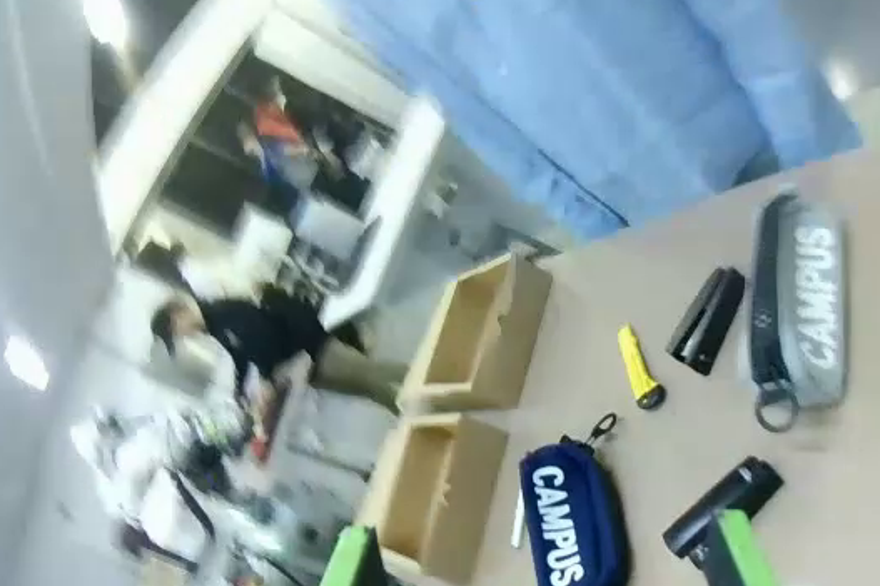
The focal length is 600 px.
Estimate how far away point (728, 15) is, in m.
0.533
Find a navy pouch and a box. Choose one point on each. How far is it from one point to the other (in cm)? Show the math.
Navy pouch: at (571, 508), depth ≈ 66.9 cm
Box: at (465, 329), depth ≈ 110.3 cm
Offset across the image ≈ 28.1 cm
Depth offset = 110.3 − 66.9 = 43.4 cm
Straight-line distance = √(offset across the image² + depth offset²) = √(28.1² + 43.4²) = 51.7 cm
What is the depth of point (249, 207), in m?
5.478
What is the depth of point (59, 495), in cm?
460.2
